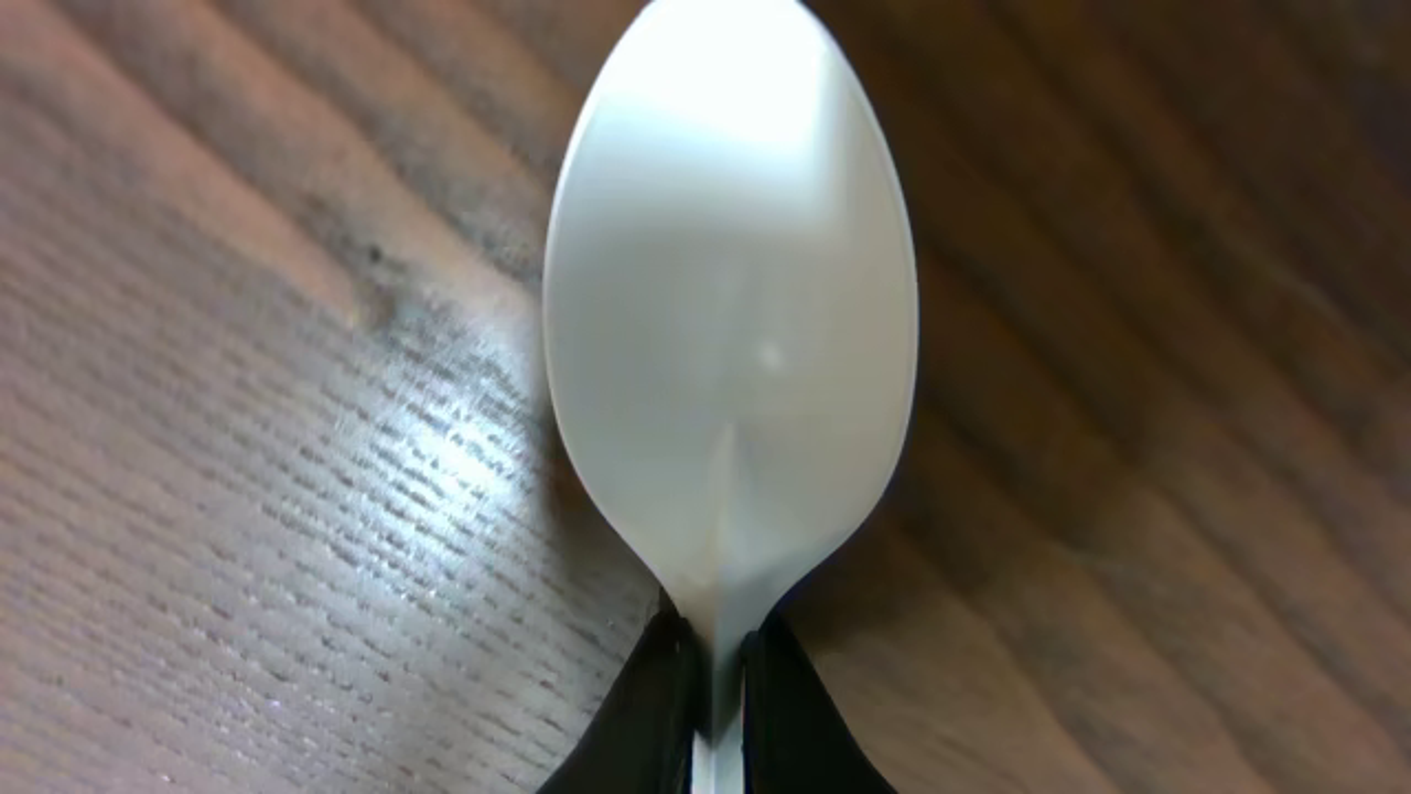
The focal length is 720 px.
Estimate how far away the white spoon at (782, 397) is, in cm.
8.1
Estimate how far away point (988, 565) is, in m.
0.09
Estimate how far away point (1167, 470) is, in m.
0.09
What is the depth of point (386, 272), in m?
0.08
